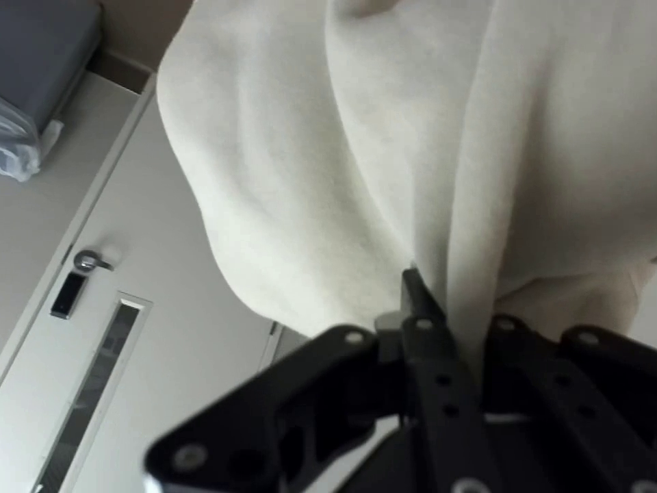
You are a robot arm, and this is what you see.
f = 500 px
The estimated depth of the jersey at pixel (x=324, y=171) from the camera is 17 centimeters.
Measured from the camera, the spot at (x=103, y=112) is 228 centimeters away.
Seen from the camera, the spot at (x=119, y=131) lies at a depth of 228 centimeters.
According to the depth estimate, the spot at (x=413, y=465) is 8 centimeters from the camera.
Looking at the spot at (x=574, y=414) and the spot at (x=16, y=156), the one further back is the spot at (x=16, y=156).
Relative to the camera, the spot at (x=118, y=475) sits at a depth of 194 centimeters.
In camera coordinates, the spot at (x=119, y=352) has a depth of 204 centimeters.
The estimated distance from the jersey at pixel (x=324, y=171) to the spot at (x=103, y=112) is 241 centimeters.
